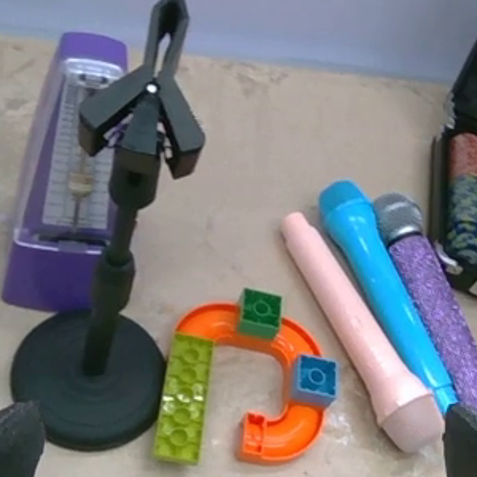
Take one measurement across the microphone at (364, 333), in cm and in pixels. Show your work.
Real size ≈ 23.1 cm
Edges: (299, 213), (424, 444)
Size in the image = sqrt((424 - 299)^2 + (444 - 213)^2) = 263 px
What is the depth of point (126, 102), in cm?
27.4
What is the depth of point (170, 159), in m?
0.284
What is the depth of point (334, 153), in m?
0.727
